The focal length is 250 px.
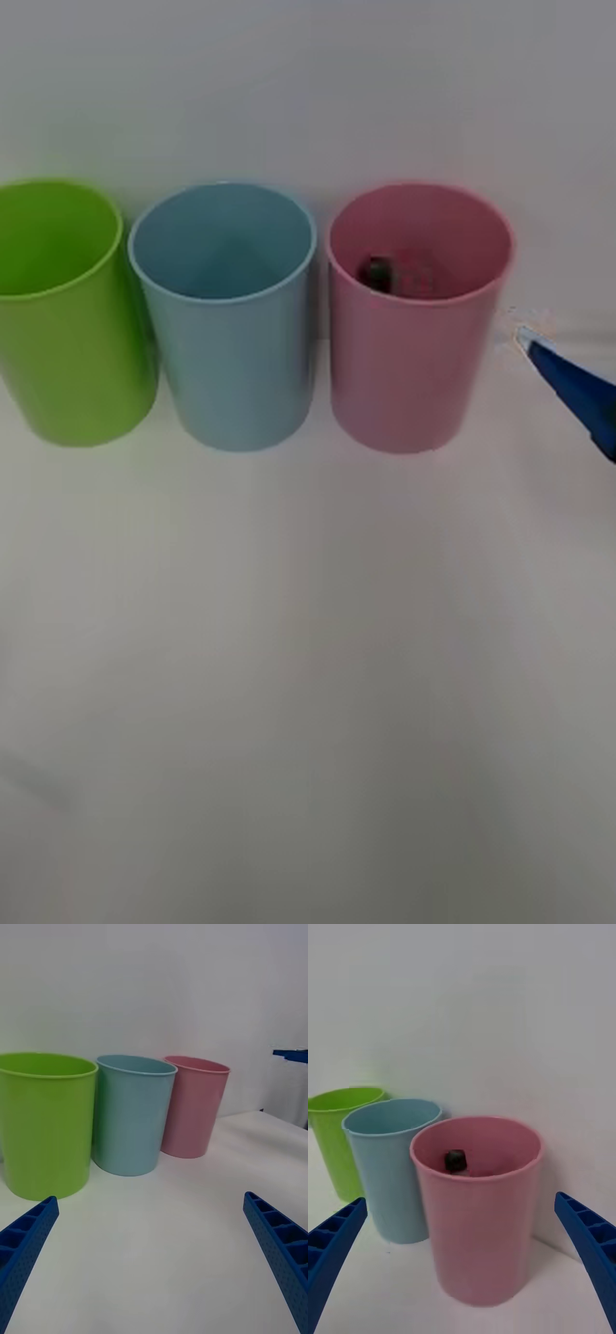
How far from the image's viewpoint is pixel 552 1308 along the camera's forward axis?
33.7 centimetres

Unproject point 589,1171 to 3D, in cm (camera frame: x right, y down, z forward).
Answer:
(17.4, 5.5, 33.6)

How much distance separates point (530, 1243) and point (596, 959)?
41.5 cm

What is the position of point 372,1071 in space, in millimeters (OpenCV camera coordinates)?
(-200, -139, 581)

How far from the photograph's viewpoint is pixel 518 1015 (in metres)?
0.33

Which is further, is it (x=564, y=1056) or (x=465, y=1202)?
(x=564, y=1056)

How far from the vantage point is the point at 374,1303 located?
357 mm

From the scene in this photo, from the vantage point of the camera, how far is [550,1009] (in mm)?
302

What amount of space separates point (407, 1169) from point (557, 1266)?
0.918 ft

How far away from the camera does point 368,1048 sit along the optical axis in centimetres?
55.7

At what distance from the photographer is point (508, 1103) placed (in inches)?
15.07

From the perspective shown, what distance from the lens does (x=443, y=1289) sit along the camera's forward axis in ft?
1.21

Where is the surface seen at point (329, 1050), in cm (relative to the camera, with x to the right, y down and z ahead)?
(-34.5, -21.5, 66.7)

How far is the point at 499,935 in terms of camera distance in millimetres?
308

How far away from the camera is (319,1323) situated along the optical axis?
1.107 feet

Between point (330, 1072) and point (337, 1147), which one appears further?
point (330, 1072)

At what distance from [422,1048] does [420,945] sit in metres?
0.15

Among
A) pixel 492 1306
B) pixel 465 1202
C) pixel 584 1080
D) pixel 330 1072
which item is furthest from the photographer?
pixel 330 1072

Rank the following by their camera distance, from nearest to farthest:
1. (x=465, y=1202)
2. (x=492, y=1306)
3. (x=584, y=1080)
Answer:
(x=465, y=1202)
(x=584, y=1080)
(x=492, y=1306)

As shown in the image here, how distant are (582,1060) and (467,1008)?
0.599 feet

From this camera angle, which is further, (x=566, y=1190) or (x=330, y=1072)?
(x=330, y=1072)

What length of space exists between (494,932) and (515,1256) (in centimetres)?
41.0

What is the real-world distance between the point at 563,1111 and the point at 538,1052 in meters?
0.09
